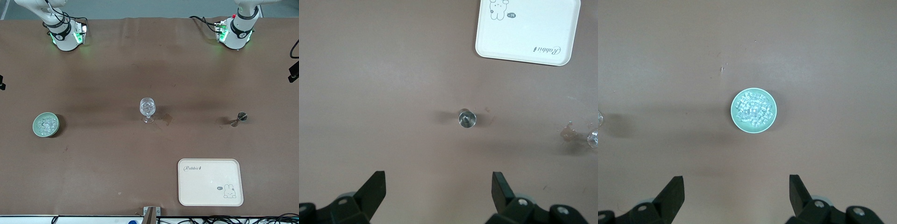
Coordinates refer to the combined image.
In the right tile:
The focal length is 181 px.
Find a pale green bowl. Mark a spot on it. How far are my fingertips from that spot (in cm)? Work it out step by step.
Where the fingertips would meet: pixel (736, 178), depth ≈ 16.4 cm
Pale green bowl: pixel (734, 112), depth ≈ 54.4 cm
Ahead = object depth - fingertip depth = 54.4 - 16.4 = 38.0 cm
Right of the fingertips ≈ -3.1 cm
Down from the fingertips ≈ -6.0 cm
Distance = √(ahead² + right² + down²) = √(38.0² + (-3.1)² + (-6.0)²) = 38.6 cm
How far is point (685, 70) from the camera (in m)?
0.565
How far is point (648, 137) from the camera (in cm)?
60.2
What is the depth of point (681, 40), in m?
0.551
